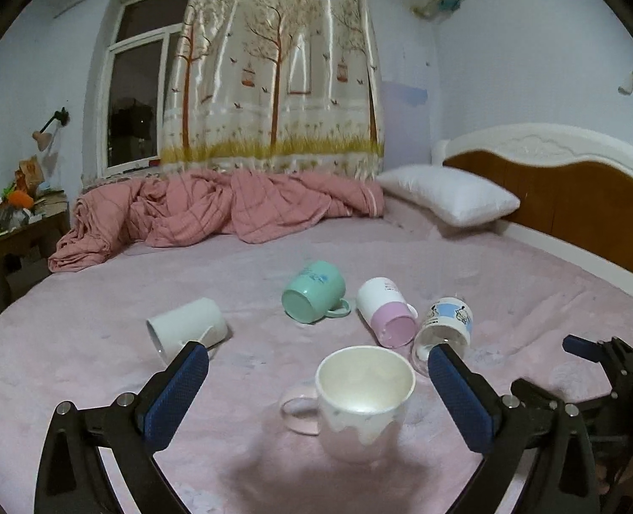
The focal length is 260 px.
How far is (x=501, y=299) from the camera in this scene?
1.529 feet

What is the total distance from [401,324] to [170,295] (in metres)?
0.494

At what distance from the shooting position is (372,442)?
167mm

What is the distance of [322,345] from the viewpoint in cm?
38.6

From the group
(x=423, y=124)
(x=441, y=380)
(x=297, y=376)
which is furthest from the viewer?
(x=423, y=124)

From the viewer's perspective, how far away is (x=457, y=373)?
7.7cm

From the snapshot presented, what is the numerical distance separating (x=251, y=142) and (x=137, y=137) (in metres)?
0.784

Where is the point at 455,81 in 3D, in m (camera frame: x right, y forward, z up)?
(0.849, 1.166, 1.095)

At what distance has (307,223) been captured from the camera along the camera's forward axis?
107.6 cm

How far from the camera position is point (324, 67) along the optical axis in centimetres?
107.6

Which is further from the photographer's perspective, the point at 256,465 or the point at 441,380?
the point at 256,465

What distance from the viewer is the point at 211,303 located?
1.219 ft

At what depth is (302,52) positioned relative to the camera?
1.057 metres

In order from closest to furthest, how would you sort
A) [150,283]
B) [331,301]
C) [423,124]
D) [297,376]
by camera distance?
1. [297,376]
2. [331,301]
3. [150,283]
4. [423,124]

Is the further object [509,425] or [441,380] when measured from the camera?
[441,380]

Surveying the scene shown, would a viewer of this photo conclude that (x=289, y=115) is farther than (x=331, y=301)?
Yes

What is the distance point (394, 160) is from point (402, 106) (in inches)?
14.50

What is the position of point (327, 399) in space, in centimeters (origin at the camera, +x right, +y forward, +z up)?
(0.8, 17.1, -10.4)

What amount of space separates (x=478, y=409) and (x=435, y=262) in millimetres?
699

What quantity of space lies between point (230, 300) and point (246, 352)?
0.182m

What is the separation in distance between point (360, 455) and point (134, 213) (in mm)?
1121

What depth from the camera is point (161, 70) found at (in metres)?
1.076

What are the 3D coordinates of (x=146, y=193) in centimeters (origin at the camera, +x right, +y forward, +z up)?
(-73.5, 93.5, 28.6)
